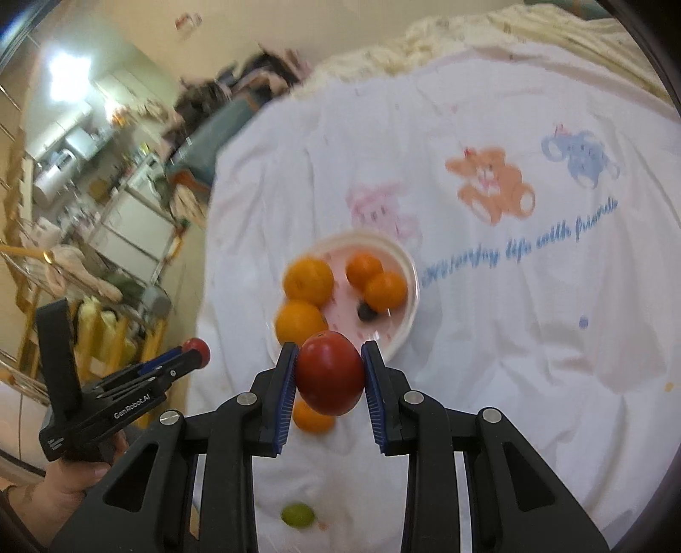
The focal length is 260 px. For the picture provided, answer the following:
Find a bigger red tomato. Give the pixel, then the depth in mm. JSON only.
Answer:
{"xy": [330, 373], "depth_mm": 101}

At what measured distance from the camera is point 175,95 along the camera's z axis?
2.217m

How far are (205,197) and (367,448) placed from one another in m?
0.601

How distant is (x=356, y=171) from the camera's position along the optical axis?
0.420 meters

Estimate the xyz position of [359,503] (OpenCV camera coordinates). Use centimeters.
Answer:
(2.7, 20.4, 17.8)

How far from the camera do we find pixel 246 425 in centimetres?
7.0

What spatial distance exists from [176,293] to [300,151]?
1.700 metres

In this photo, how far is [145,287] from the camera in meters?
1.980

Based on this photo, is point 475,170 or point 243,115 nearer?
point 475,170

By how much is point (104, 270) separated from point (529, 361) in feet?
9.076

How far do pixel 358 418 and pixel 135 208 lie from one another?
2815 millimetres

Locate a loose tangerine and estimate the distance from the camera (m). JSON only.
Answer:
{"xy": [313, 419], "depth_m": 0.232}

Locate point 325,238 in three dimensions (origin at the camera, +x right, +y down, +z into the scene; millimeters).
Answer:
(-8, -65, 375)

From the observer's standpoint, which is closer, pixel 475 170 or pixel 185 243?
pixel 475 170

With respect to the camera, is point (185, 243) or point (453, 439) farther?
point (185, 243)

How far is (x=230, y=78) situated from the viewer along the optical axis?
3.214 feet

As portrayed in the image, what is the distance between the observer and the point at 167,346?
4.849 feet

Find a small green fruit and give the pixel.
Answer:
(298, 515)

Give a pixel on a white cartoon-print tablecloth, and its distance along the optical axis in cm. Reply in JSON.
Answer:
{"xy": [489, 362], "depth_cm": 19.5}

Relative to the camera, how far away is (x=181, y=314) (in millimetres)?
1567

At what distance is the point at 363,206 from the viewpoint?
369mm
